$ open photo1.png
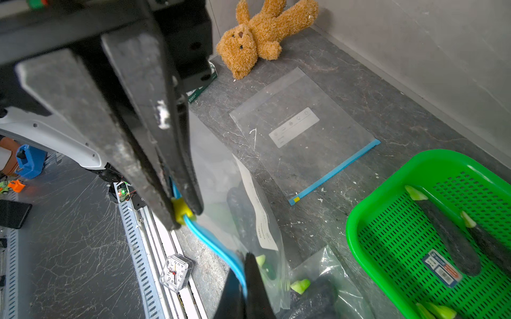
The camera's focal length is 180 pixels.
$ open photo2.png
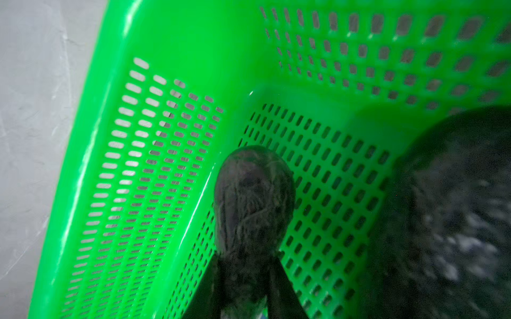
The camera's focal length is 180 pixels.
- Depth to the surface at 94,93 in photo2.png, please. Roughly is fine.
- 97 millimeters
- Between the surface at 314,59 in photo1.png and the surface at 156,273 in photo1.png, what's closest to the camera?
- the surface at 156,273 in photo1.png
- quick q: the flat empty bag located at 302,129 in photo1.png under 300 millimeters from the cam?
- no
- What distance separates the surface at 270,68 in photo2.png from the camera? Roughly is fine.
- 122 millimeters
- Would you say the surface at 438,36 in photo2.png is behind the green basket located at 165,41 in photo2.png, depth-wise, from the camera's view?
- no
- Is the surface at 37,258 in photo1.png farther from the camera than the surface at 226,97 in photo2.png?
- yes
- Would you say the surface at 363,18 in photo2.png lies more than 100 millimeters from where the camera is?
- no
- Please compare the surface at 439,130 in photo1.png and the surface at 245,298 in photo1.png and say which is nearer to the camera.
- the surface at 245,298 in photo1.png
